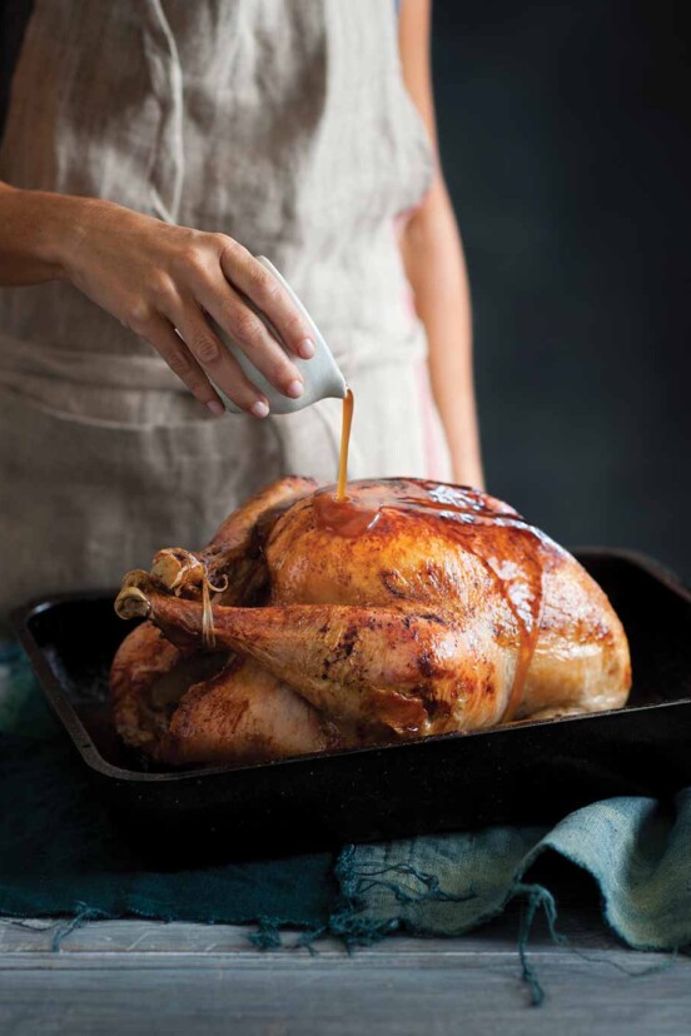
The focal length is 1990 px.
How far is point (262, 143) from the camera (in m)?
1.561
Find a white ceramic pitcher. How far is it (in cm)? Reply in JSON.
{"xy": [309, 369], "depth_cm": 126.1}
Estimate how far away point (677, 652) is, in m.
1.441
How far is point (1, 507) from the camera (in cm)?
159.6
